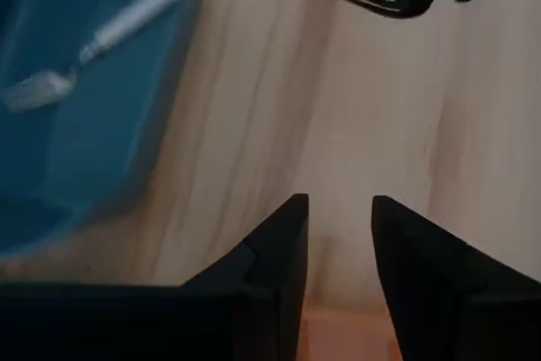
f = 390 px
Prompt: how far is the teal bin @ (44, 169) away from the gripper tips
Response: 12.0 inches

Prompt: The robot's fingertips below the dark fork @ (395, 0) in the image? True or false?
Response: True

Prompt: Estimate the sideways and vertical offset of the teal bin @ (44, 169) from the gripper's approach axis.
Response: Left by 9.0 inches; down by 2.6 inches

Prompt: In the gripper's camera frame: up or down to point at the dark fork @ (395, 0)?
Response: Up

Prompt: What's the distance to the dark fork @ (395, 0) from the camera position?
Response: 8.4 inches

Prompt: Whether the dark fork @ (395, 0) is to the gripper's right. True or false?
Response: True

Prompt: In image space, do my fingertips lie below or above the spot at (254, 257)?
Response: Above

